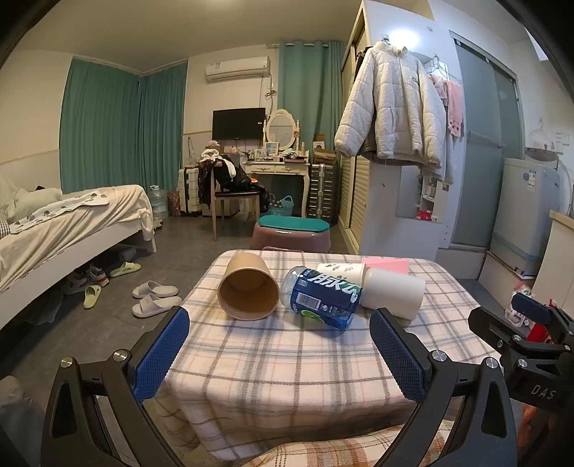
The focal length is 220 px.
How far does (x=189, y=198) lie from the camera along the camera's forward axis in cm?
268.6

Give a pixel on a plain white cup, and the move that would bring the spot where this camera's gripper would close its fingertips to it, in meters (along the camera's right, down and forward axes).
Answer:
[393, 293], offset (0.175, 0.037, 0.168)

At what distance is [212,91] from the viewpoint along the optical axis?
8.092 feet

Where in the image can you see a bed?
(72,223)

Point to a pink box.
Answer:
(386, 265)

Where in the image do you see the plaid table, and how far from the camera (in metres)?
[287, 359], 0.251 metres

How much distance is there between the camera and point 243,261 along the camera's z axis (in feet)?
1.089

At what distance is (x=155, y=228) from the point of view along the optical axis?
91.73 inches

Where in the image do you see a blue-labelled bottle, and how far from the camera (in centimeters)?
(321, 298), 29.1 centimeters

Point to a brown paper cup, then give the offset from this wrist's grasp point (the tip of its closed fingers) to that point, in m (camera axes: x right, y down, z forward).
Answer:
(248, 287), offset (-0.052, 0.039, 0.253)

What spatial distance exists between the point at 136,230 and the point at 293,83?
98.49 inches

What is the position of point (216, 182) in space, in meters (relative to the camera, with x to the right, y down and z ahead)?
(-0.553, -0.565, 1.850)

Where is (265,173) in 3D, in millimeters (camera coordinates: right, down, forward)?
(-150, -818, 2407)

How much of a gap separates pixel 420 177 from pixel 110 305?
2.141 m

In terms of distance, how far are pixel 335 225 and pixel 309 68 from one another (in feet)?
6.916

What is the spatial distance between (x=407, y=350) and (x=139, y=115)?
4237mm

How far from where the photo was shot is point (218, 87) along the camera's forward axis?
2436 mm

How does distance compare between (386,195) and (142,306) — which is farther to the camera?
(386,195)

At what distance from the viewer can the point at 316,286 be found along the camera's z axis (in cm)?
30.0

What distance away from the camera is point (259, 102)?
2462 millimetres

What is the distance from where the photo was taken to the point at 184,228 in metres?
2.367

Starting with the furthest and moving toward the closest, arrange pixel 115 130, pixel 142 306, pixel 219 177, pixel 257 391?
pixel 115 130, pixel 219 177, pixel 142 306, pixel 257 391

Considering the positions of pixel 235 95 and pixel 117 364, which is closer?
pixel 117 364
